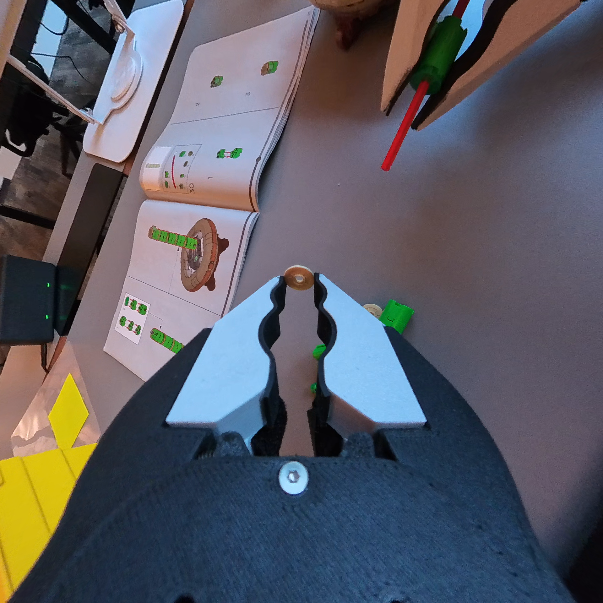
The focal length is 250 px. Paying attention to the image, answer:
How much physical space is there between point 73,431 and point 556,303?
487 mm

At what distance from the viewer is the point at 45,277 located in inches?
15.37

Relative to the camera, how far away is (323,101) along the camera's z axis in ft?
0.690

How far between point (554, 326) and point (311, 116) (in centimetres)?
22.5

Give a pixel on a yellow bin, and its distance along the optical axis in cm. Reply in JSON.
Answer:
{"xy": [29, 496], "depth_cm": 18.5}

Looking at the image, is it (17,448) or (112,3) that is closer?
(112,3)

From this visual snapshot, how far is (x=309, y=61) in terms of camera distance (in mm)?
223

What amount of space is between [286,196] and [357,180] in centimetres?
6.1

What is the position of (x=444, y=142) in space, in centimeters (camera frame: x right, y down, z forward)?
(9.2, -10.2, 16.2)

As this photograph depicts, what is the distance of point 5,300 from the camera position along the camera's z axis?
0.344 meters

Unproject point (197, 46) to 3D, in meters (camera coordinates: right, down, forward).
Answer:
(-0.125, -0.307, 0.304)

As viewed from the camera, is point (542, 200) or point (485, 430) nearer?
point (485, 430)

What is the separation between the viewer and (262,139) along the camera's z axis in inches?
8.80

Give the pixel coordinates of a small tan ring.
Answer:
(298, 279)

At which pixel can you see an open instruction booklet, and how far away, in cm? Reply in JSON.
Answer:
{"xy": [209, 202], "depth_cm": 25.2}

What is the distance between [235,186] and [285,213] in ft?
0.179

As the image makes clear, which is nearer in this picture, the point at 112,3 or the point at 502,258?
the point at 502,258

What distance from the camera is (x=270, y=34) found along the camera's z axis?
0.815ft

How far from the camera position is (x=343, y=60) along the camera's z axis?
207 mm

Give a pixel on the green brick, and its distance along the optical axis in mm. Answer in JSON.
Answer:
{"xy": [438, 57], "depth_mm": 115}

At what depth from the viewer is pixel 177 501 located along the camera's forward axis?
47 millimetres

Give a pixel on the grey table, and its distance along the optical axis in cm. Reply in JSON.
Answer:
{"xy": [457, 261], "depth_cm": 15.0}
